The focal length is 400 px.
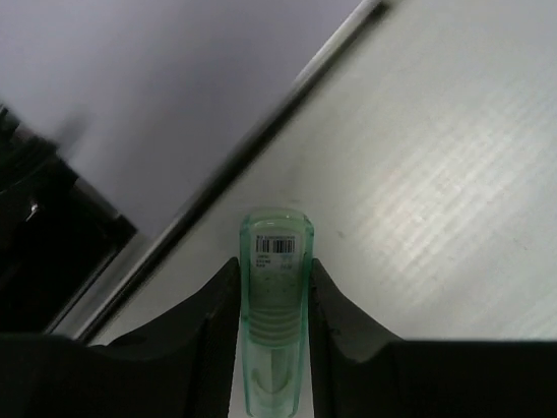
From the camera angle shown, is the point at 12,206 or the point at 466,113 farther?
the point at 12,206

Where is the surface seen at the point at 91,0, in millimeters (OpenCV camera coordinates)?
(-65, -72, 142)

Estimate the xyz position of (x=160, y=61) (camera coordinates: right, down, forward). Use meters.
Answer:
(-0.041, -0.051, 0.142)

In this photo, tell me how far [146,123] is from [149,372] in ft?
0.374

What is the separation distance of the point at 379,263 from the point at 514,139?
0.063 meters

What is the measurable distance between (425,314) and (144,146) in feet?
0.399

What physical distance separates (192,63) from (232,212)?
5.4 cm

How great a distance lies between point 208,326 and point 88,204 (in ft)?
0.308

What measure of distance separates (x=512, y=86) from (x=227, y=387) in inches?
5.13

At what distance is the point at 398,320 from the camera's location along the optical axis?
0.149 metres

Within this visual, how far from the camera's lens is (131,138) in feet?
0.484

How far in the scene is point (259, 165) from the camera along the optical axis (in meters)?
0.146

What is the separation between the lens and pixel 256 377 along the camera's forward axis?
0.501 ft

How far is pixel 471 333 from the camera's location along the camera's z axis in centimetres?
14.6

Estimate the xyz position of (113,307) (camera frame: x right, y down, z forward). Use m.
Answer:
(-0.068, 0.041, 0.164)

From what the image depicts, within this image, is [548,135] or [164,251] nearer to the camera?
[548,135]

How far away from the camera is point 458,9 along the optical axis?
0.129 metres

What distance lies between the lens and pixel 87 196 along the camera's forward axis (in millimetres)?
154

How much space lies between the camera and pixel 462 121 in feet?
0.441

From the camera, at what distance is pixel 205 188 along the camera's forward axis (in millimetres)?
149
